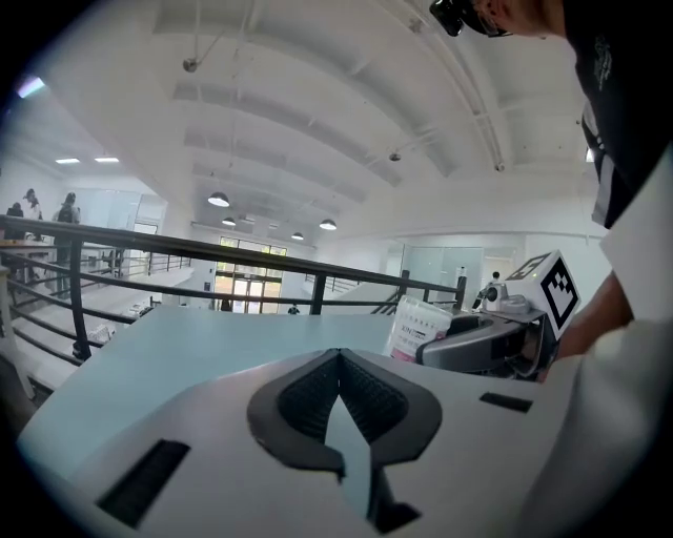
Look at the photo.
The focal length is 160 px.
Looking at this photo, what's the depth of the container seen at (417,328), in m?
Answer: 0.130 meters.
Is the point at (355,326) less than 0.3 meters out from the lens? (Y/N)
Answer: N.
